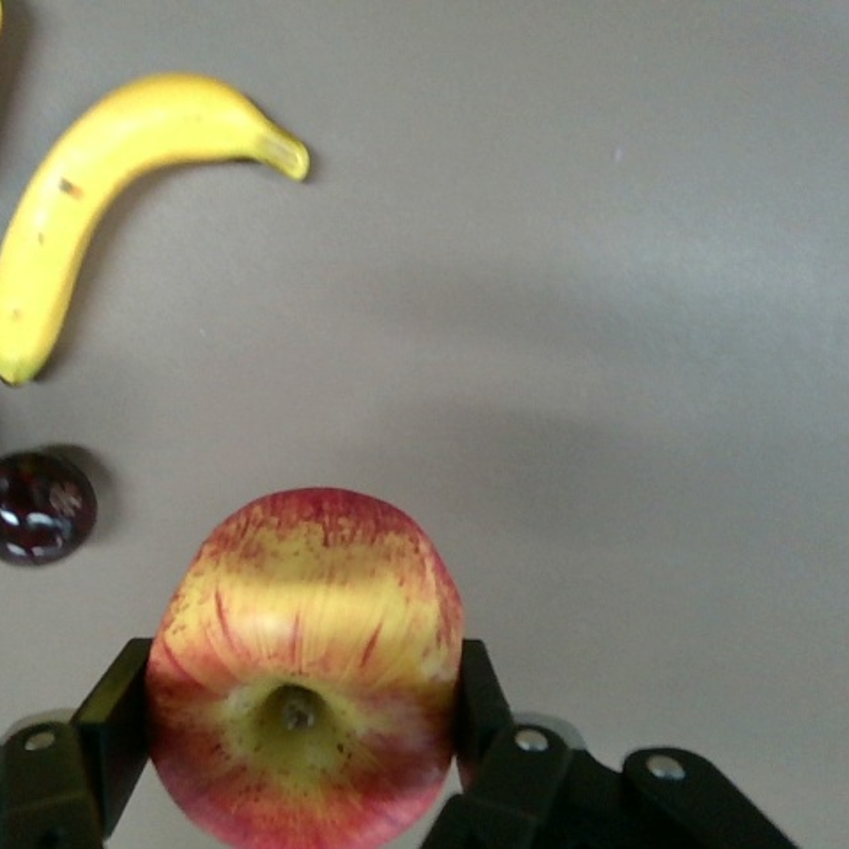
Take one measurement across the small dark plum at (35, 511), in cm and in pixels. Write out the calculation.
Real size ≈ 5.8 cm
Edge pixels: (35, 451), (35, 566)
Size in pixels = 566 - 451 = 115 px
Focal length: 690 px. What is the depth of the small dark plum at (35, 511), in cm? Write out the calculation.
Depth = focal length * real size / size in pixels = 690 * 5.8 / 115 = 34.8 cm
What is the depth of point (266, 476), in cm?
38.5
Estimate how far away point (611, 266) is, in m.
0.358
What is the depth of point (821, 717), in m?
0.432
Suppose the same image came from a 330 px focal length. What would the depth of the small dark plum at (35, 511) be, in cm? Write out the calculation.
Depth = focal length * real size / size in pixels = 330 * 5.8 / 115 = 16.6 cm
